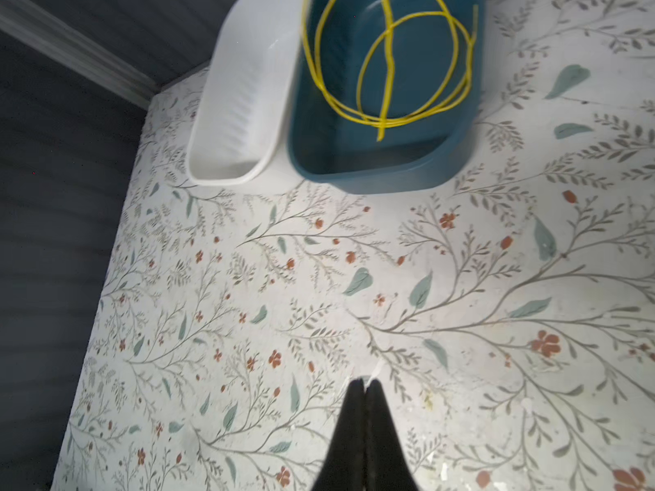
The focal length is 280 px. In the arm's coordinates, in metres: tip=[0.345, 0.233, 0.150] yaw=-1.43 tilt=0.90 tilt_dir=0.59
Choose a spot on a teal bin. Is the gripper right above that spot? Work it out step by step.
Teal bin: pixel (337, 153)
Where the gripper would land: (449, 363)
Error right in the picture ≈ -0.094 m
Error up in the picture ≈ 0.191 m
Picture right, in the arm's axes = (cos(yaw), sin(yaw)) = (cos(-1.43), sin(-1.43)) = (0.140, -0.990)
Picture up, in the arm's axes = (-sin(yaw), cos(yaw)) = (0.990, 0.140)
Move = error right × picture right + error up × picture up = -0.094 × (0.140, -0.990) + 0.191 × (0.990, 0.140) = (0.176, 0.120) m
New position = tip + move = (0.345, 0.233) + (0.176, 0.120) = (0.521, 0.353) m
Distance to move = √(0.176² + 0.120²) = 0.213 m
Lined up (within 0.02 m)? 0.213 ≥ 0.02, so no
